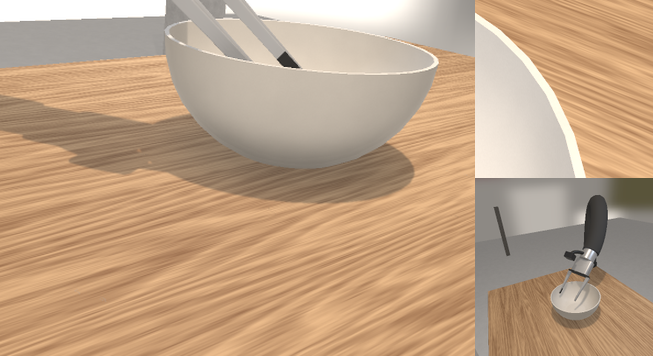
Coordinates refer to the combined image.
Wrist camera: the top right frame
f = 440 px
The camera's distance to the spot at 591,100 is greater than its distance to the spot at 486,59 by 82 millimeters.
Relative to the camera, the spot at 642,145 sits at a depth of 242 millimeters.
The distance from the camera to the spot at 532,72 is 153 millimeters.
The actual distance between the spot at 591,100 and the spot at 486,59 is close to 96 millimeters.
